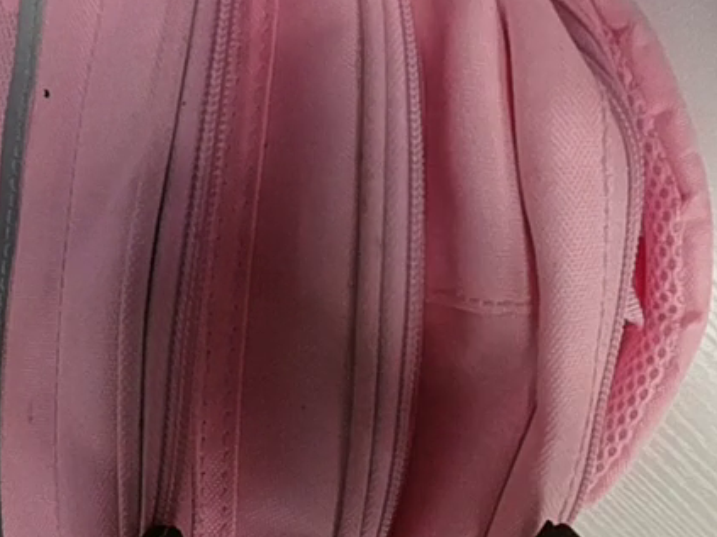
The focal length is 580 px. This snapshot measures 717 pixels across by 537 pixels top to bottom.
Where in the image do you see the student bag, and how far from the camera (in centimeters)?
[348, 204], 11.6 centimeters

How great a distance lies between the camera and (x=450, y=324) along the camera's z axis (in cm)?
12.0

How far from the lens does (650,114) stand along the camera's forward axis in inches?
5.65

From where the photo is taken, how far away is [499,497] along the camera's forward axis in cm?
11.3

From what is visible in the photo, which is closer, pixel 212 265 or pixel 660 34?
pixel 212 265

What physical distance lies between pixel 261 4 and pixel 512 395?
0.335 feet

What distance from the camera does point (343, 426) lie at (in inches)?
4.47

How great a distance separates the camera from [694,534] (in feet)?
0.55

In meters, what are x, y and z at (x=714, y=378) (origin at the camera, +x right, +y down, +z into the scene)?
(0.116, 0.037, 0.162)

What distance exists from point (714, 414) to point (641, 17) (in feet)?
0.43

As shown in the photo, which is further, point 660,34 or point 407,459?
point 660,34

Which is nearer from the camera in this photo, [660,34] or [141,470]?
[141,470]

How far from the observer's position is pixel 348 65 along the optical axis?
118 mm

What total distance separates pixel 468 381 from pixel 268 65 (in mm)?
80

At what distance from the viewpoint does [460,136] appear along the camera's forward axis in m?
0.12

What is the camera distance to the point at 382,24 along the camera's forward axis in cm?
12.0

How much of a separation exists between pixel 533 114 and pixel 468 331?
49mm

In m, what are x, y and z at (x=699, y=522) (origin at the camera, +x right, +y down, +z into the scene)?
(0.121, 0.091, 0.167)
